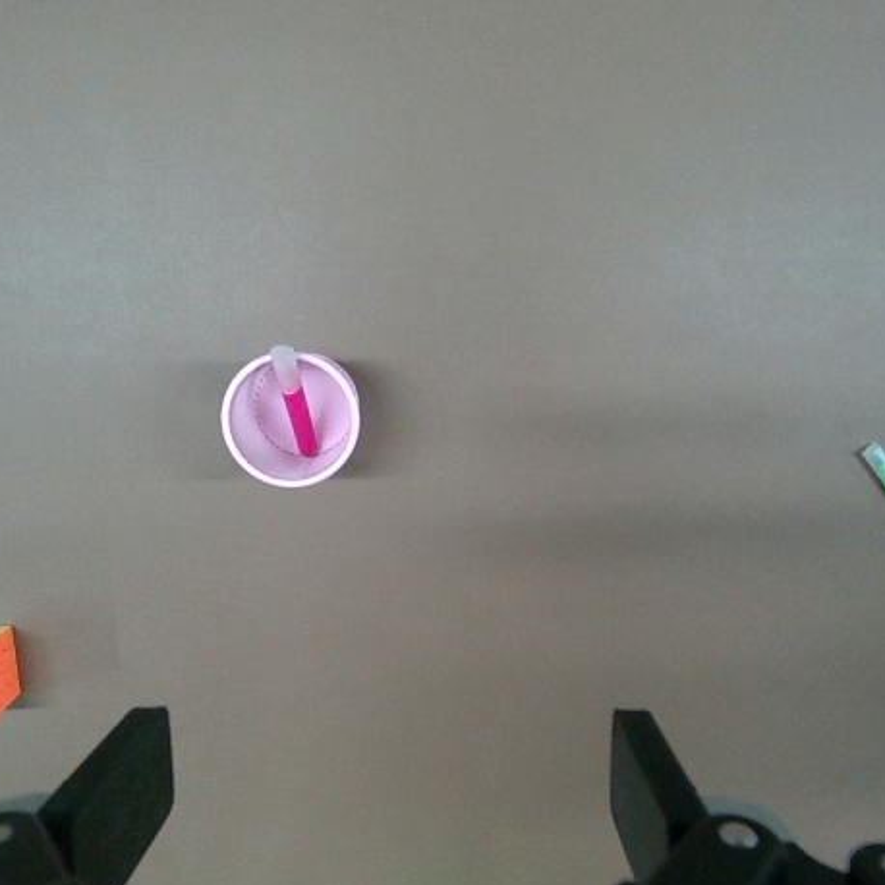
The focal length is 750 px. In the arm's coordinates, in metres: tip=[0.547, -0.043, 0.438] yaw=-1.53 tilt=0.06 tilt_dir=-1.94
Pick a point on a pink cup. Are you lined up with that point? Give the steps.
Pink cup: pixel (242, 443)
Spot straight below the gripper: (398, 489)
Gap right in the picture ≈ -0.105 m
Gap up in the picture ≈ 0.045 m
Picture right, in the arm's axes = (cos(yaw), sin(yaw)) = (cos(-1.53), sin(-1.53)) = (0.041, -0.999)
Picture up, in the arm's axes = (-sin(yaw), cos(yaw)) = (0.999, 0.041)
Move = gap right × picture right + gap up × picture up = -0.105 × (0.041, -0.999) + 0.045 × (0.999, 0.041) = (0.041, 0.107) m
Target = tip + move = (0.547, -0.043) + (0.041, 0.107) = (0.588, 0.064) m
Distance to move = √(0.041² + 0.107²) = 0.115 m
Lined up (within 0.02 m)? 0.115 ≥ 0.02, so no
